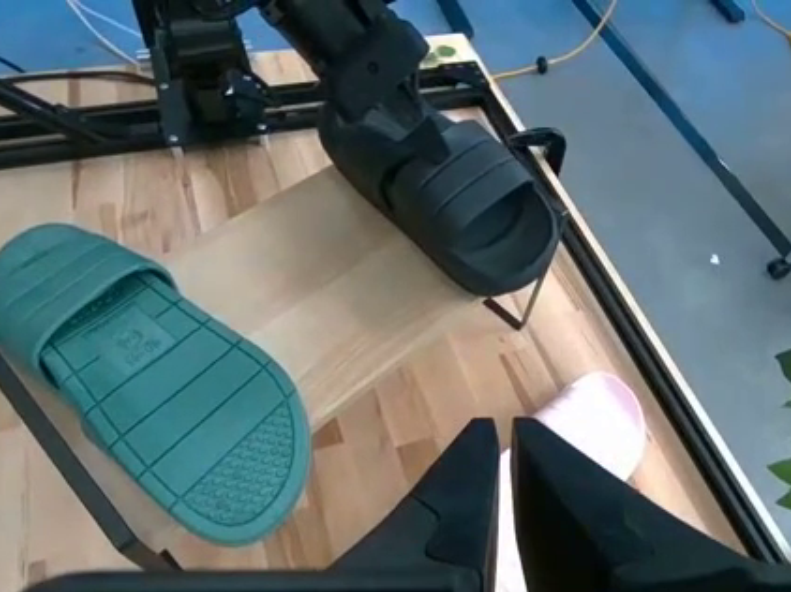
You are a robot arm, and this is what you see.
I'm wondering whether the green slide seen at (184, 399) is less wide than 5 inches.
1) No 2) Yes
2
